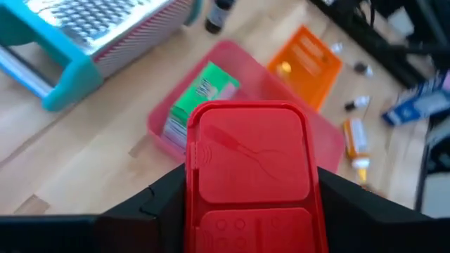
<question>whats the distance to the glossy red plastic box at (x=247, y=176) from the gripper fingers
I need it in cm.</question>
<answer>The gap between the jaw tips and the glossy red plastic box at (x=247, y=176) is about 3.4 cm.</answer>
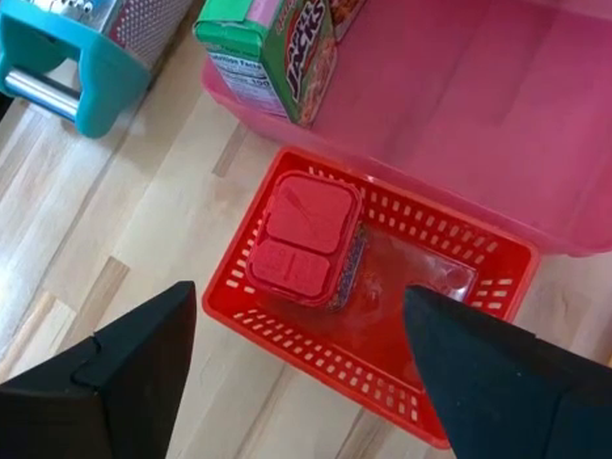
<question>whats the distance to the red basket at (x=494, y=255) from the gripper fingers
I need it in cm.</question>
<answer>The gap between the jaw tips and the red basket at (x=494, y=255) is about 17.1 cm.</answer>
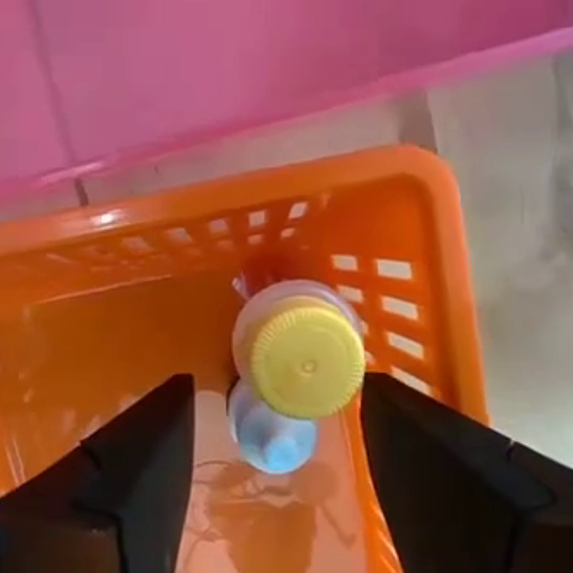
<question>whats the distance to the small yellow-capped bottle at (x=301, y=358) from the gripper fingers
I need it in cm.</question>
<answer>The gap between the jaw tips and the small yellow-capped bottle at (x=301, y=358) is about 3.7 cm.</answer>
